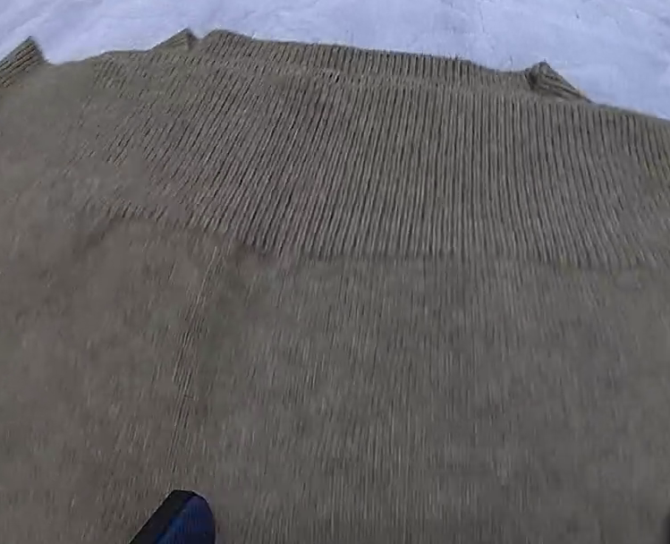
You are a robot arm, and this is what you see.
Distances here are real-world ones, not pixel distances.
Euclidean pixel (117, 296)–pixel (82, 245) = 2.2 cm
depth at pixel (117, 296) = 13.9 cm
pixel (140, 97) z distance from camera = 17.9 cm
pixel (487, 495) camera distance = 10.8 cm
